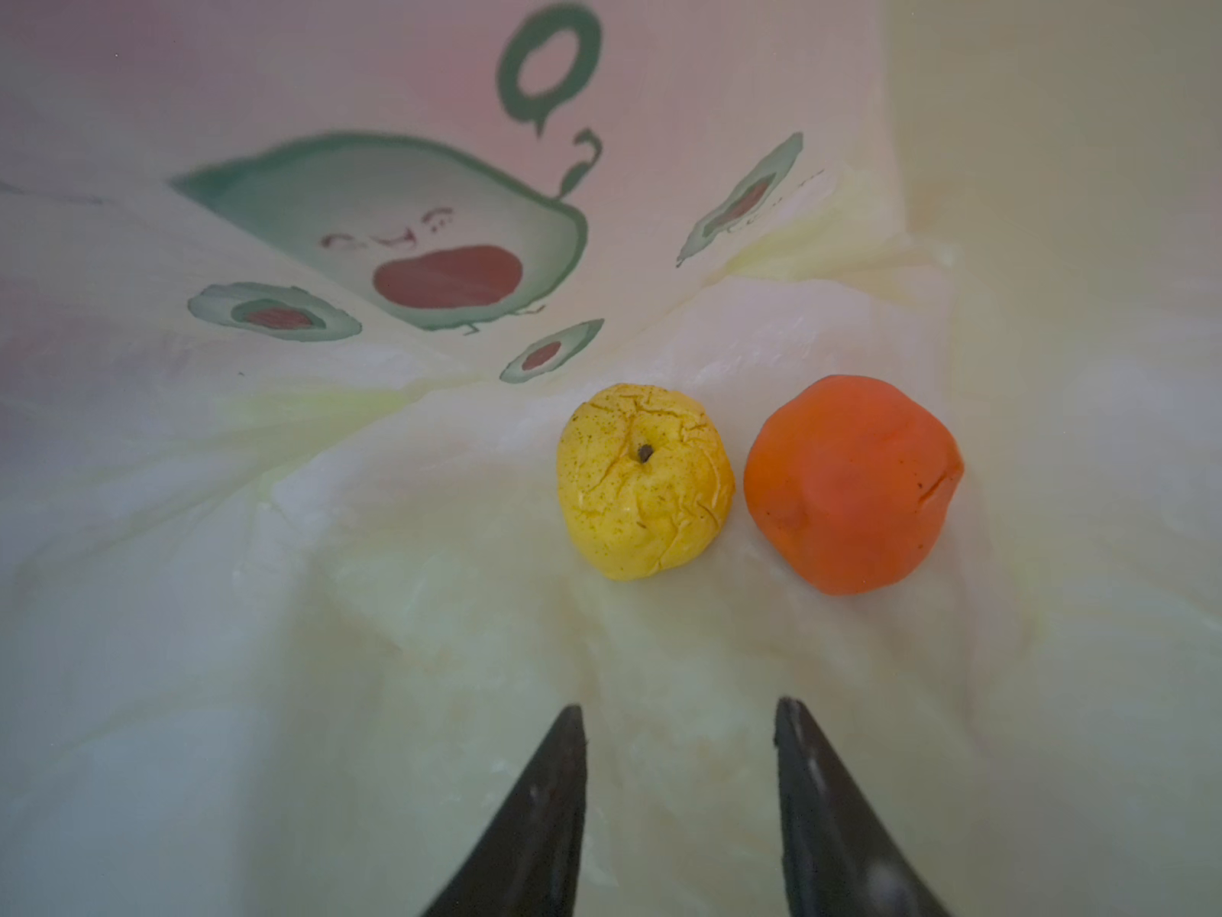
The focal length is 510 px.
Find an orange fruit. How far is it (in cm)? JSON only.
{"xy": [850, 484], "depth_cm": 17.1}
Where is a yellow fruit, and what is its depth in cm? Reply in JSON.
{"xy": [645, 481], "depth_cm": 18.5}
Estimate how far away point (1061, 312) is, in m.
0.308
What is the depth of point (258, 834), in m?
0.173
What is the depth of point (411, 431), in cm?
28.3
